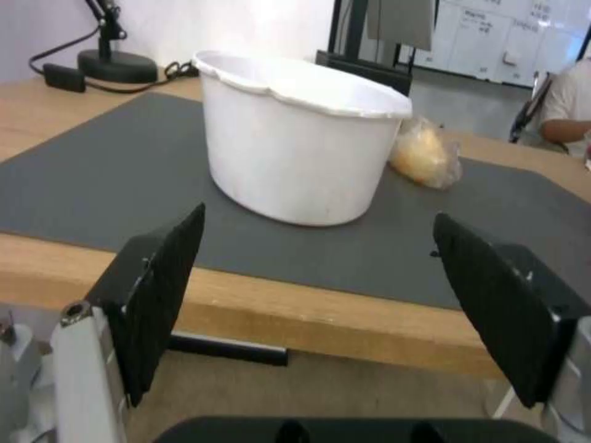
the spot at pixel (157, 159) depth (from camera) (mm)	343
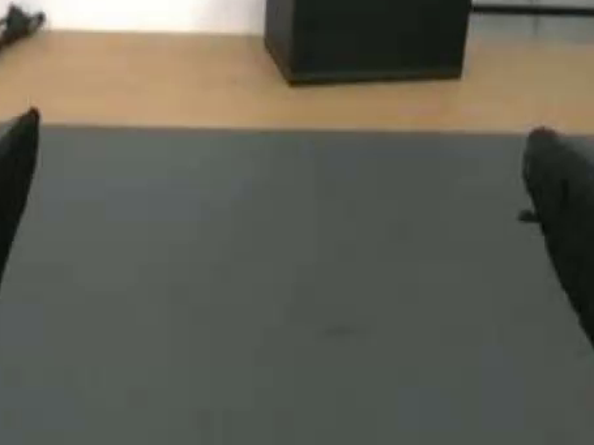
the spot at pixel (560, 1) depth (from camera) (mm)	3109
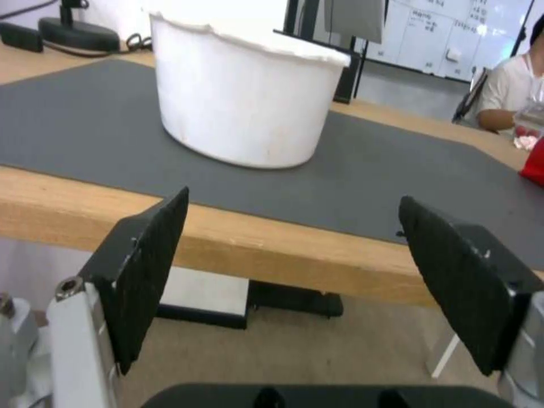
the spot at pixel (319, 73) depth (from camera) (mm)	253
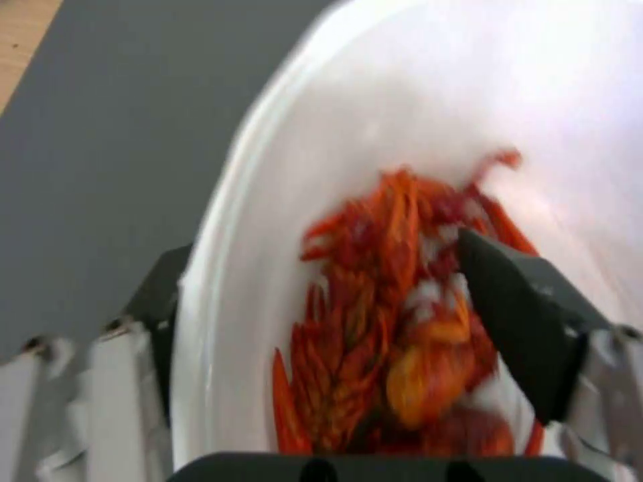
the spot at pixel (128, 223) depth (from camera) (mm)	172
